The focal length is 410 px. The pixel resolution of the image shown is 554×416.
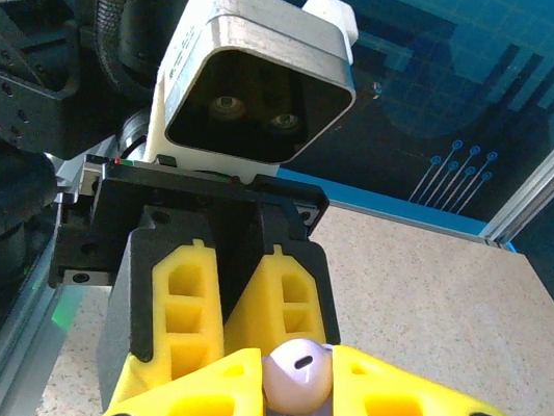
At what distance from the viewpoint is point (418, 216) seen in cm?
76.7

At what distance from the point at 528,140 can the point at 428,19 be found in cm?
29.9

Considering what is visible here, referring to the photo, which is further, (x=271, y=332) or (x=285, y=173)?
(x=285, y=173)

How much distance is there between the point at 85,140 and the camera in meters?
0.226

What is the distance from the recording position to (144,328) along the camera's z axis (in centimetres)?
10.3

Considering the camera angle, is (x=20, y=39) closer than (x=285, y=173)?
Yes

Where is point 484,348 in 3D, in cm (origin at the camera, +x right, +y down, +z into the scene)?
(27.9, 18.9, 52.8)

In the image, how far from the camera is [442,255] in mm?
659

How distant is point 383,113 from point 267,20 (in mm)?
590

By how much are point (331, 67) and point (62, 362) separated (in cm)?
35.8

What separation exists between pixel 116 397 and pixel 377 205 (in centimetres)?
68.1

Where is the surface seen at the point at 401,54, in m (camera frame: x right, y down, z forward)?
(0.182, -0.223, 0.590)

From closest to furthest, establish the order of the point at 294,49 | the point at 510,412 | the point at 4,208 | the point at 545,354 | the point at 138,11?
the point at 294,49 → the point at 138,11 → the point at 4,208 → the point at 510,412 → the point at 545,354

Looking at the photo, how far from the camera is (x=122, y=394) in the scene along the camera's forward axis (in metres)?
0.098

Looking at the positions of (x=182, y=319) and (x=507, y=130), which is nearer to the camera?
(x=182, y=319)

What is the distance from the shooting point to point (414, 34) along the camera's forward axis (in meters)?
0.572

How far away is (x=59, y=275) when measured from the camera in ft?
0.497

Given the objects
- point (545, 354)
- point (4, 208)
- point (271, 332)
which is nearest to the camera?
point (271, 332)

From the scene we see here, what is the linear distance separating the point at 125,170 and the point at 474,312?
58.5 cm

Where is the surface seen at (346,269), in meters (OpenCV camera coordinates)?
(0.096, 0.086, 0.557)

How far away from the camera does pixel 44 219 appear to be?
1.453ft

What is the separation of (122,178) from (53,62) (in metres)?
0.122

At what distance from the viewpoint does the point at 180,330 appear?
11.3 centimetres
